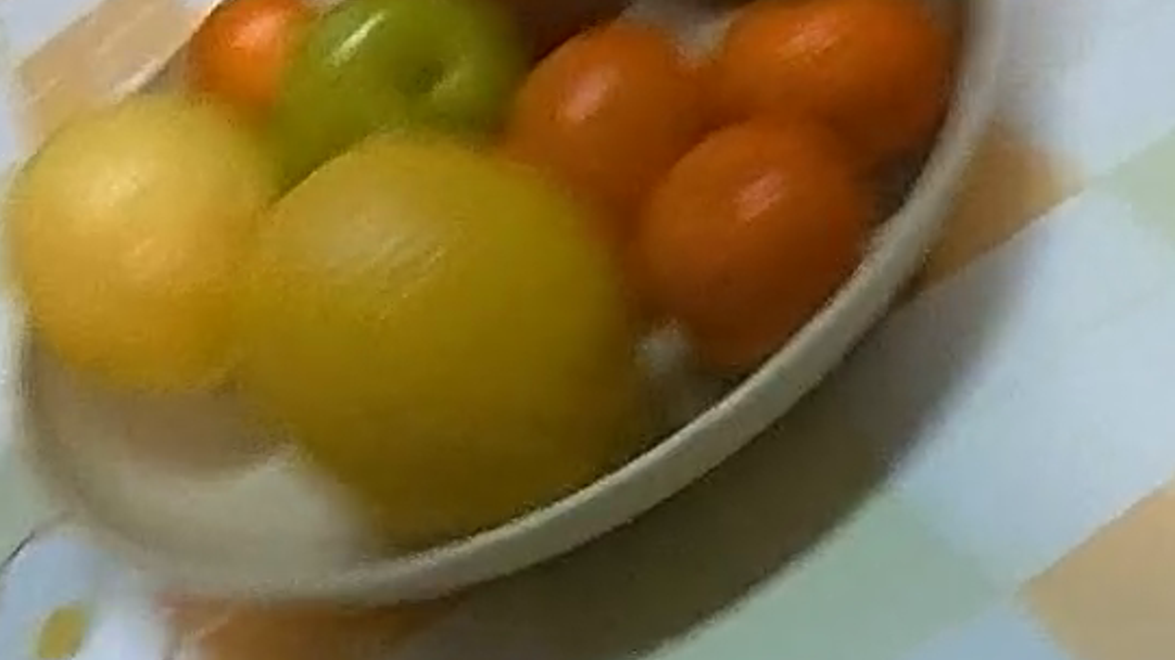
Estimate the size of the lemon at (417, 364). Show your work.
Actual size ≈ 5.3 cm
Opposite edges: (321, 466), (573, 199)
Size in the image = √((573 - 321)² + (466 - 199)²) = 367 px
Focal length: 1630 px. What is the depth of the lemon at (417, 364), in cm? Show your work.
Depth = focal length · actual size / size in the image = 1630 · 5.3 / 367 = 23.5 cm
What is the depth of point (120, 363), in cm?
26.5
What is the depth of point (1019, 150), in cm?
26.7
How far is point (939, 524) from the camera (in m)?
0.229
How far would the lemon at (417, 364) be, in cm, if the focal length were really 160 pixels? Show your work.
Depth = focal length · actual size / size in the image = 160 · 5.3 / 367 = 2.3 cm
